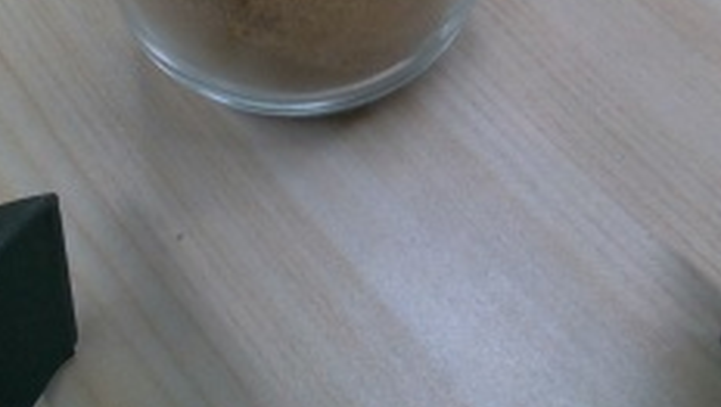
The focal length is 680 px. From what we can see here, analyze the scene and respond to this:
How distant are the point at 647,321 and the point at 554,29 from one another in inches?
2.83

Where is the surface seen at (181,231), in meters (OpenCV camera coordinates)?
(-0.037, 0.006, 0.139)

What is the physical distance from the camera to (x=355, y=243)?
0.138 metres

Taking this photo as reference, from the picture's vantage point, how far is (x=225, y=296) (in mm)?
133

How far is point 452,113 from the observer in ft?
0.498

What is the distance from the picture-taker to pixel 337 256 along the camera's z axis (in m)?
0.137

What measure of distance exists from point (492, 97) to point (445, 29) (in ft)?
0.066

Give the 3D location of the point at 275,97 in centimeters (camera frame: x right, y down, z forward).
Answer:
(-1.8, -2.2, 14.2)

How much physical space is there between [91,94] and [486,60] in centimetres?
9.2

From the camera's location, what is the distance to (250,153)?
0.147m

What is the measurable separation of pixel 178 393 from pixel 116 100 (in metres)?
0.068

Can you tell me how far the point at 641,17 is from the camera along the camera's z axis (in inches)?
6.47

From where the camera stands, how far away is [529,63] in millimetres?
158

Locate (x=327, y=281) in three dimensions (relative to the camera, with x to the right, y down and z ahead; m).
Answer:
(-0.007, 0.015, 0.135)

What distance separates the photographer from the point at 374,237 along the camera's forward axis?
0.455 feet

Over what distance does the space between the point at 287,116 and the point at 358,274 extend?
0.038 m

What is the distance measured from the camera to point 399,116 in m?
0.151
